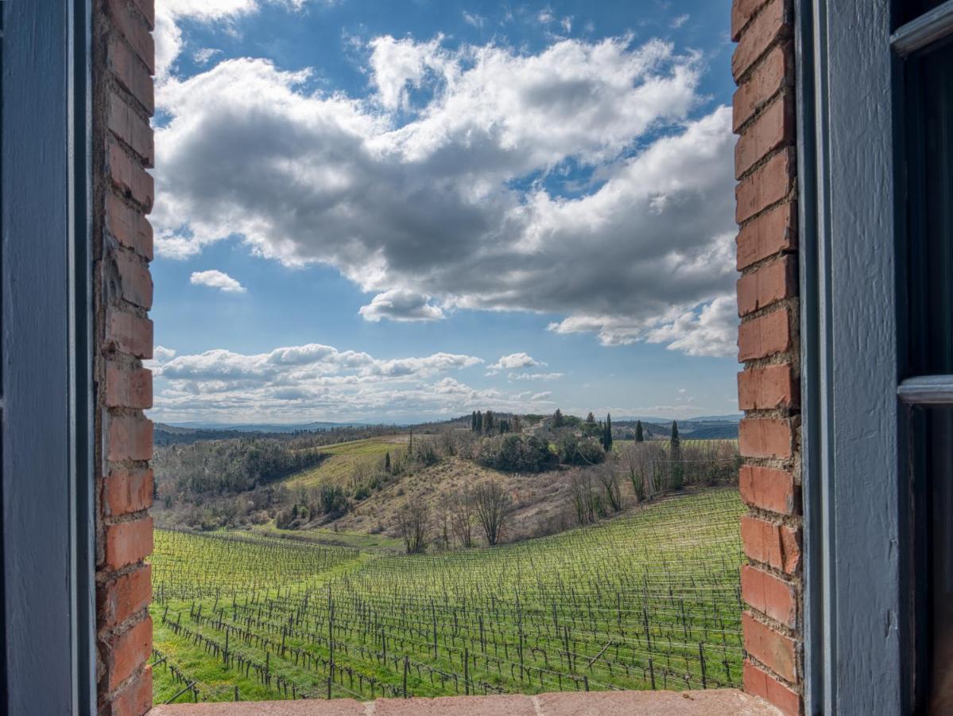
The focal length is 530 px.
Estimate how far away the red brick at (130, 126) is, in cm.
96.8
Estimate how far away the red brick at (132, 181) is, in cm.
96.1
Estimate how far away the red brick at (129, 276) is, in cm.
97.0
